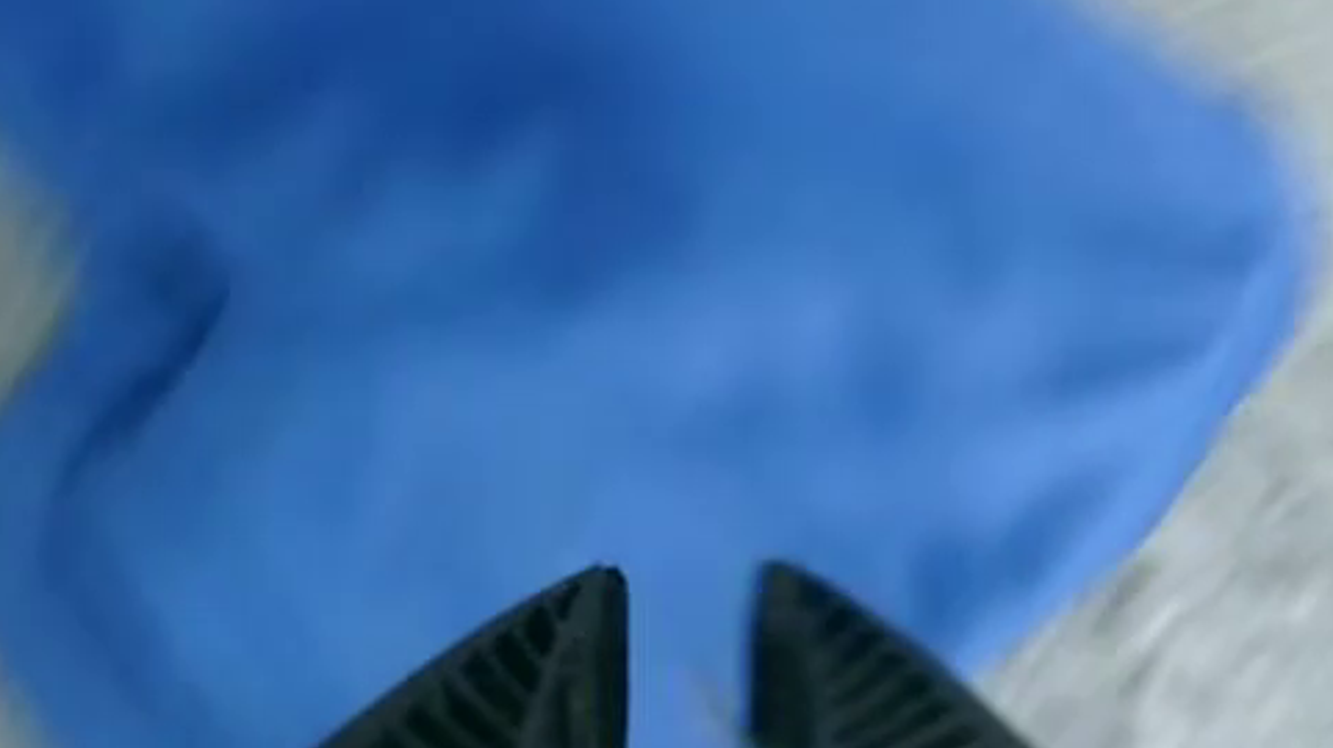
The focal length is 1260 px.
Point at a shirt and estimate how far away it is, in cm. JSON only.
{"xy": [569, 206], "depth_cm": 22.4}
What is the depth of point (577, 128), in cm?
22.7
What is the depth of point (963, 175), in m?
0.23
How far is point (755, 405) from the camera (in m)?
0.22
